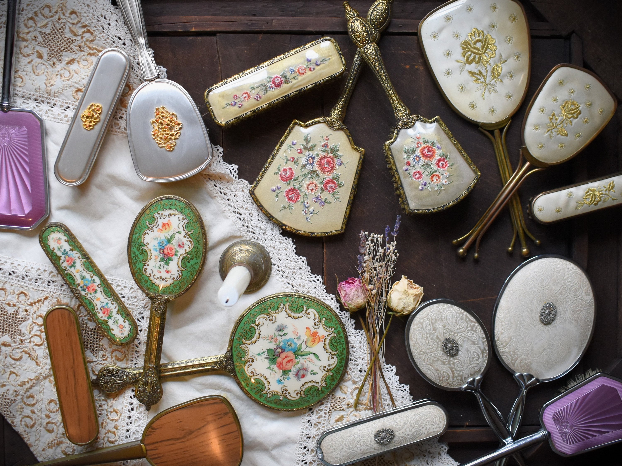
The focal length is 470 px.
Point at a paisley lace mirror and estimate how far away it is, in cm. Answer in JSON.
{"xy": [542, 323], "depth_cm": 50.3}
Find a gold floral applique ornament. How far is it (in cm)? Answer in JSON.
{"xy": [165, 128], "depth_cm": 49.2}
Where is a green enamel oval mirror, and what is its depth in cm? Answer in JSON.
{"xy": [269, 354], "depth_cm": 50.7}
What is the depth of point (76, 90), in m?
0.503
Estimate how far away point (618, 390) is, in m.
0.495
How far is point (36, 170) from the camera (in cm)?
50.4
